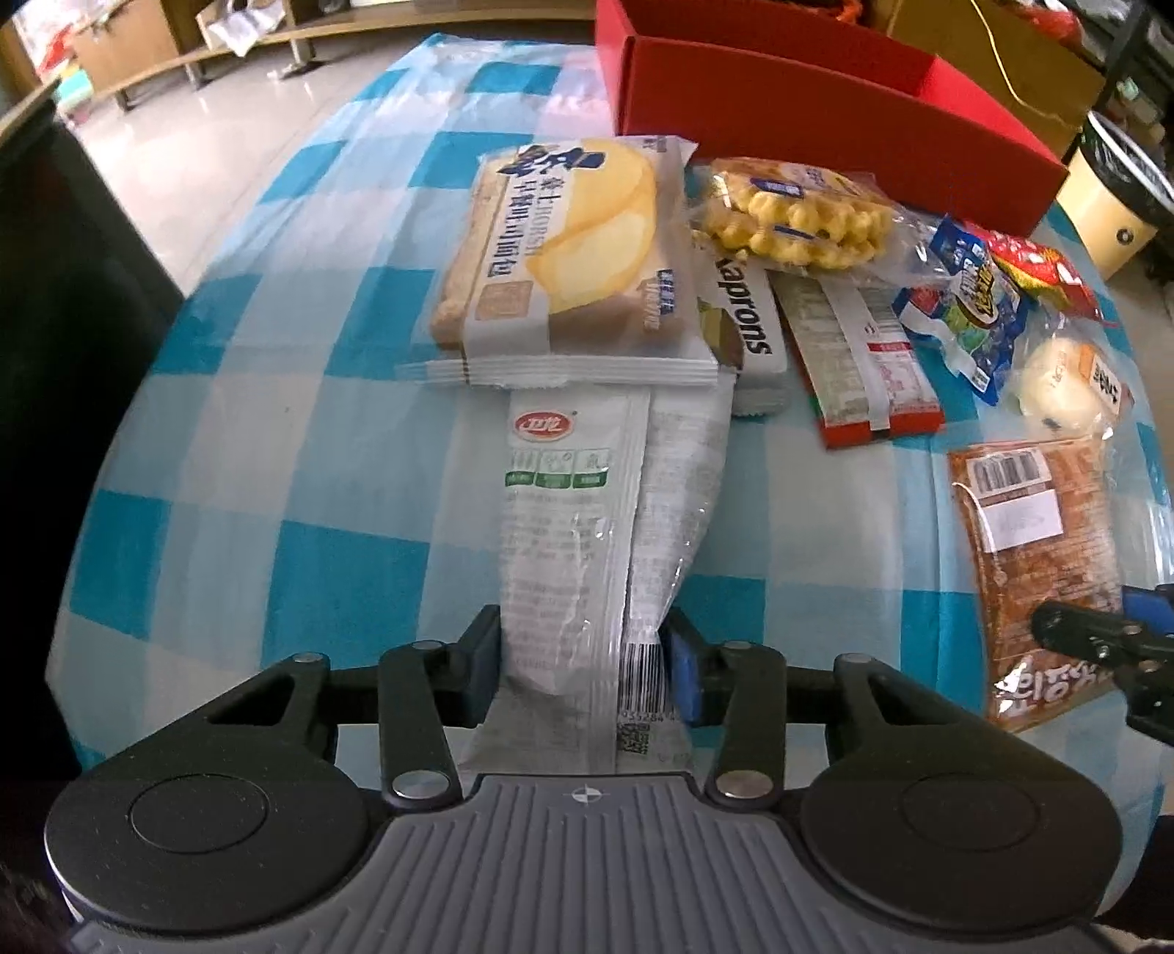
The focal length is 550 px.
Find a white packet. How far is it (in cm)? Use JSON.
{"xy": [577, 442], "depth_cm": 14.9}
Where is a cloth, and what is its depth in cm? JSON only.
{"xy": [271, 511], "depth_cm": 17.1}
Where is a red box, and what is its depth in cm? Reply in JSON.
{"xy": [743, 78], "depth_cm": 18.7}
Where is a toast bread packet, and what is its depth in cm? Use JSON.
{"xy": [569, 279], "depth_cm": 16.5}
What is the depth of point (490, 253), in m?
0.177
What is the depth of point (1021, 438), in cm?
19.6
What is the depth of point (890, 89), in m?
0.181
